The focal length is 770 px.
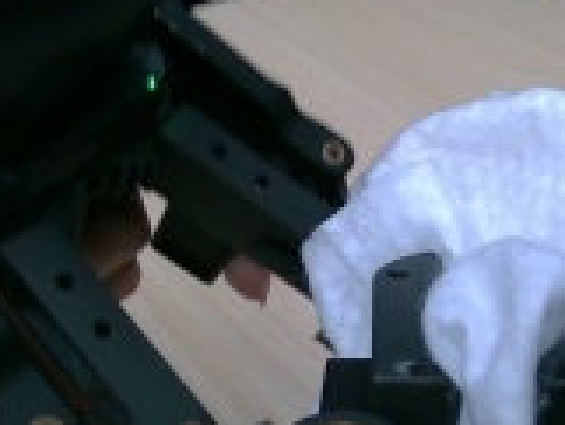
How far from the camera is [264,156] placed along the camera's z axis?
166 millimetres

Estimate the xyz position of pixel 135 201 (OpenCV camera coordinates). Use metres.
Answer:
(-0.033, -0.002, 0.183)

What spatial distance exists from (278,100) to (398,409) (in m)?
0.098

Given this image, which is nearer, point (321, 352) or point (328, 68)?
point (321, 352)

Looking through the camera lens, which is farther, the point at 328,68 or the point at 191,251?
the point at 328,68

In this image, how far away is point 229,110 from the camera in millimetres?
163

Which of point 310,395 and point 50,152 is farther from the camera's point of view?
point 310,395

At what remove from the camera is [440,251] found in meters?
0.097

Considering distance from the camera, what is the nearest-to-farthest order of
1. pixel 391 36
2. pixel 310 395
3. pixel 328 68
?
pixel 310 395 → pixel 328 68 → pixel 391 36

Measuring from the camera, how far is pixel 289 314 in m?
0.332

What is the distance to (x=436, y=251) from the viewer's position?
0.321 ft

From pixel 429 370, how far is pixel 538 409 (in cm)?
1.2

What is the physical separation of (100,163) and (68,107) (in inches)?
0.48

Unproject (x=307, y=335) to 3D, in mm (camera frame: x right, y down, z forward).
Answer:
(11, 52, 322)

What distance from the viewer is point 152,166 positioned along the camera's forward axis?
158mm

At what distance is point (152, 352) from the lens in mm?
132

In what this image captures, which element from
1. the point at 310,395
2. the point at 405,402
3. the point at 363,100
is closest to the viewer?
the point at 405,402

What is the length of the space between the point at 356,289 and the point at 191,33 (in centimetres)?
7.9

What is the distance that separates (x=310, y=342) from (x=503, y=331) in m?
0.243

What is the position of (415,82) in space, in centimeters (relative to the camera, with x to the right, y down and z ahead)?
(8.6, -8.2, 48.2)

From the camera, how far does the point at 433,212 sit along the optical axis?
0.099 metres

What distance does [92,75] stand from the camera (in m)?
0.142

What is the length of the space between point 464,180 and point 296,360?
22.1 cm
